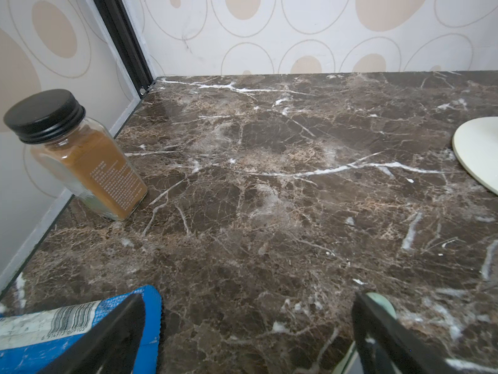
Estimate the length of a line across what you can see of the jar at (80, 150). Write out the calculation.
Actual size ≈ 5.1 cm
Endpoints: (55, 176), (104, 127)
Size in the image = √((104 − 55)² + (176 − 127)²) = 69 px
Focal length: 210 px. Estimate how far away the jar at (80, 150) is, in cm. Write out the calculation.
Depth = focal length × actual size ÷ size in the image = 210 × 5.1 ÷ 69 = 15.5 cm
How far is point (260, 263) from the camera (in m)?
0.174
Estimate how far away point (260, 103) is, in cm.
31.4
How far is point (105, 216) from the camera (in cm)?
20.7
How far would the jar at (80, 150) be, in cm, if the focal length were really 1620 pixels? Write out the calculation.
Depth = focal length × actual size ÷ size in the image = 1620 × 5.1 ÷ 69 = 119.7 cm
